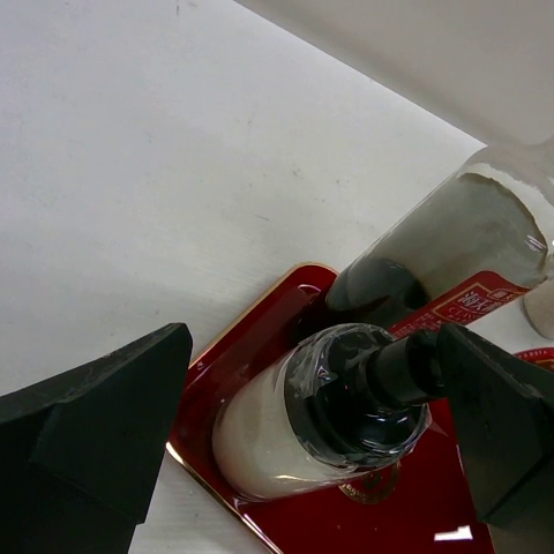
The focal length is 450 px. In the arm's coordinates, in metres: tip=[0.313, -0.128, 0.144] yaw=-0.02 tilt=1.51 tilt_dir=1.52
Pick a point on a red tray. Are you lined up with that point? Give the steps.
Red tray: pixel (423, 514)
Spot straight below the gripper: (188, 436)
Error right in the image ≈ 0.161 m
Error up in the image ≈ -0.026 m
Image right, in the arm's axes = (cos(yaw), sin(yaw)) = (cos(-0.02), sin(-0.02)) = (1.000, -0.020)
Image up, in the arm's axes = (-sin(yaw), cos(yaw)) = (0.020, 1.000)
Move = error right × image right + error up × image up = 0.161 × (1.000, -0.020) + (-0.026) × (0.020, 1.000) = (0.160, -0.029) m
Target = tip + move = (0.313, -0.128) + (0.160, -0.029) = (0.473, -0.157) m
Length of the move = √(0.160² + (-0.029)²) = 0.163 m
Lined up (within 0.02 m)? 0.163 ≥ 0.02, so no
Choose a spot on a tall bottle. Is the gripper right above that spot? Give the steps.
Tall bottle: pixel (502, 227)
Spot straight below the gripper: (188, 436)
Error right in the image ≈ 0.068 m
Error up in the image ≈ 0.052 m
Image right, in the arm's axes = (cos(yaw), sin(yaw)) = (cos(-0.02), sin(-0.02)) = (1.000, -0.020)
Image up, in the arm's axes = (-sin(yaw), cos(yaw)) = (0.020, 1.000)
Move = error right × image right + error up × image up = 0.068 × (1.000, -0.020) + 0.052 × (0.020, 1.000) = (0.069, 0.051) m
Target = tip + move = (0.313, -0.128) + (0.069, 0.051) = (0.382, -0.077) m
Length of the move = √(0.069² + 0.051²) = 0.086 m
Lined up (within 0.02 m)? 0.086 ≥ 0.02, so no
